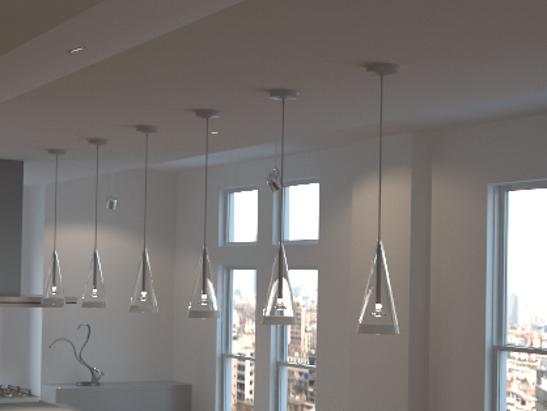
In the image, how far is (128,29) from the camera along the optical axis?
3.18 m

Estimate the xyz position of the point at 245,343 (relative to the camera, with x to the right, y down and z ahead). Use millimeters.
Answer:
(-245, 1199, 10028)

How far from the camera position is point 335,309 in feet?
28.2

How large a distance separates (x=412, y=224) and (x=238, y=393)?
305 centimetres

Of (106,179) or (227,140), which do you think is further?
(106,179)

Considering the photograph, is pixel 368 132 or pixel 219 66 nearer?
pixel 219 66

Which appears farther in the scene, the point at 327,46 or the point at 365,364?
the point at 365,364

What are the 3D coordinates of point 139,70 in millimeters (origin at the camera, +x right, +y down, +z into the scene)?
(-518, -522, 4495)

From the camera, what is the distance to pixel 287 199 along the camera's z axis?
944 cm

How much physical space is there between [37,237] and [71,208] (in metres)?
0.41

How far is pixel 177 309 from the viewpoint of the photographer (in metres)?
11.0

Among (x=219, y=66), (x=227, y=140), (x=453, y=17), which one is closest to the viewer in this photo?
(x=453, y=17)

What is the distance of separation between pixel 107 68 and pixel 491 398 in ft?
12.2

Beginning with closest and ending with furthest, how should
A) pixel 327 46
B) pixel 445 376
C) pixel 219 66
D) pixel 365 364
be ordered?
pixel 327 46
pixel 219 66
pixel 445 376
pixel 365 364

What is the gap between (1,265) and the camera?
809 centimetres

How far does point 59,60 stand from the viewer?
366cm

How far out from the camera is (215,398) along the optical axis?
10.2m

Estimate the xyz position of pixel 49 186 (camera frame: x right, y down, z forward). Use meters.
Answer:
(-2.03, -0.17, 10.48)

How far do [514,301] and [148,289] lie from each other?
7.69ft

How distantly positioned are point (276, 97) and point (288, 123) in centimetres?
106

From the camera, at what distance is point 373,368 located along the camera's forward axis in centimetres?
792

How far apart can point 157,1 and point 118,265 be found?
831 centimetres

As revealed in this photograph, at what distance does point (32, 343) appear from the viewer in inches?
418
